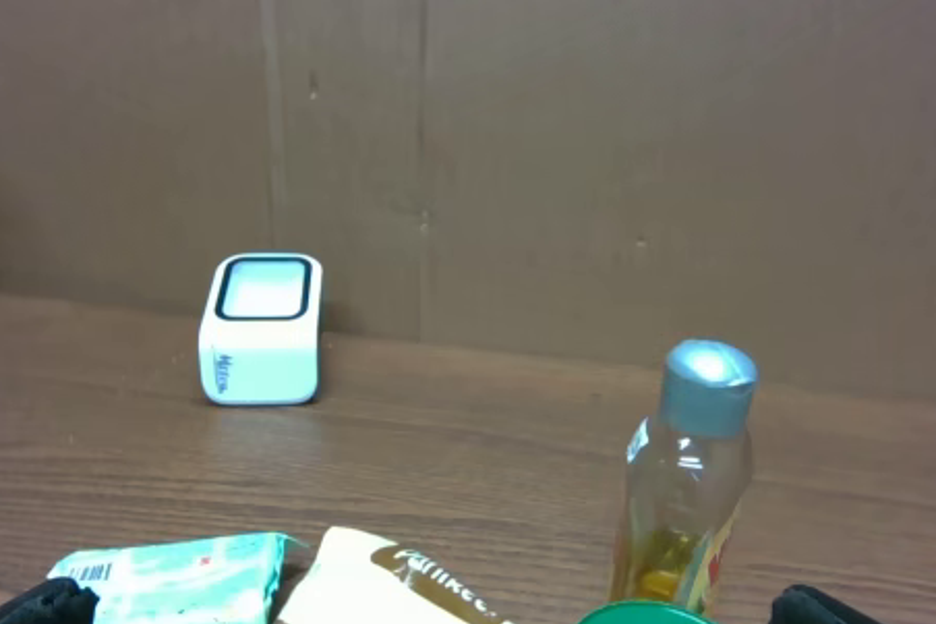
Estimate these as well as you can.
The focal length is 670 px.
Looking at the white barcode scanner near column 261, row 307, how wide is it? Round it.
Answer: Around 9 centimetres
Depth estimate for the teal packet near column 185, row 591, please. Round it.
Answer: Around 31 centimetres
depth from camera for the white barcode scanner near column 261, row 307
Round it.
Answer: Around 53 centimetres
Straight-line distance, the white barcode scanner near column 261, row 307 to the teal packet near column 185, row 591? Round it.
Answer: Around 26 centimetres
